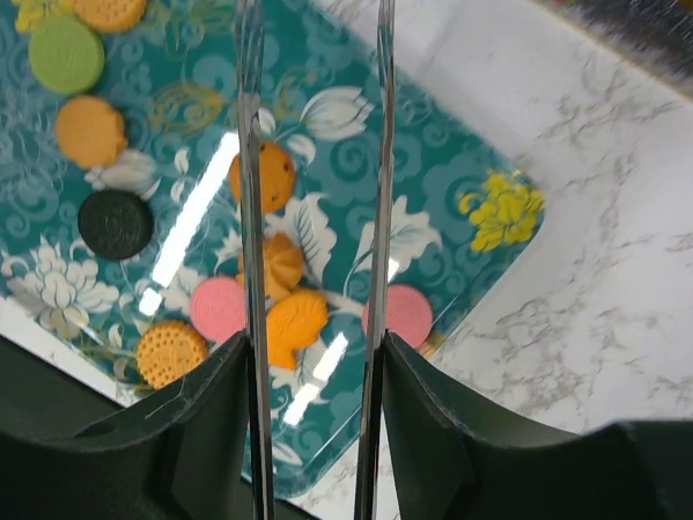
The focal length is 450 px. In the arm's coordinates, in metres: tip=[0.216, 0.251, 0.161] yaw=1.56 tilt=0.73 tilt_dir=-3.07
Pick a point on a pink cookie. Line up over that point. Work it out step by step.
Pink cookie: at (408, 307)
Where the gripper would land: (332, 279)
Gap right in the picture ≈ 0.048 m
Gap up in the picture ≈ -0.016 m
Picture right, in the arm's axes = (cos(yaw), sin(yaw)) = (cos(1.56), sin(1.56)) = (0.011, 1.000)
Picture up, in the arm's axes = (-sin(yaw), cos(yaw)) = (-1.000, 0.011)
Move = gap right × picture right + gap up × picture up = 0.048 × (0.011, 1.000) + (-0.016) × (-1.000, 0.011) = (0.017, 0.048) m
New position = tip + move = (0.216, 0.251) + (0.017, 0.048) = (0.233, 0.299) m
Length of the move = √(0.017² + 0.048²) = 0.051 m
Lined up before the move (within 0.02 m)? 0.051 ≥ 0.02, so no
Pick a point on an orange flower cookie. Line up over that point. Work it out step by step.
Orange flower cookie: at (172, 348)
Where the gripper would land: (332, 279)
Gap right in the picture ≈ -0.105 m
Gap up in the picture ≈ -0.044 m
Picture right, in the arm's axes = (cos(yaw), sin(yaw)) = (cos(1.56), sin(1.56)) = (0.011, 1.000)
Picture up, in the arm's axes = (-sin(yaw), cos(yaw)) = (-1.000, 0.011)
Move = gap right × picture right + gap up × picture up = -0.105 × (0.011, 1.000) + (-0.044) × (-1.000, 0.011) = (0.043, -0.105) m
New position = tip + move = (0.216, 0.251) + (0.043, -0.105) = (0.259, 0.146) m
Length of the move = √(0.043² + (-0.105)²) = 0.113 m
Lined up before the move (within 0.02 m)? 0.113 ≥ 0.02, so no
